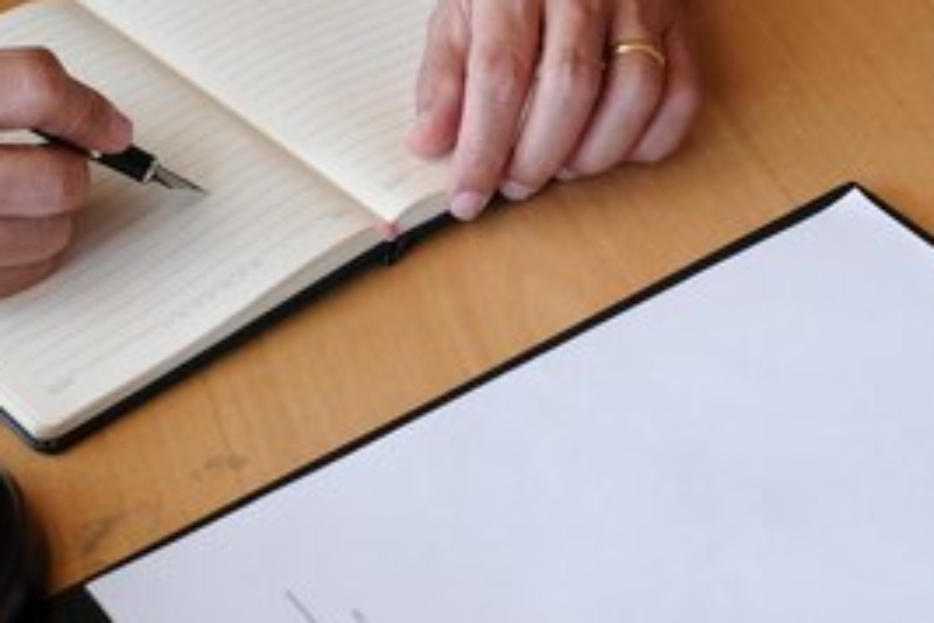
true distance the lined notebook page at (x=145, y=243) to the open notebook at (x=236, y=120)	64mm
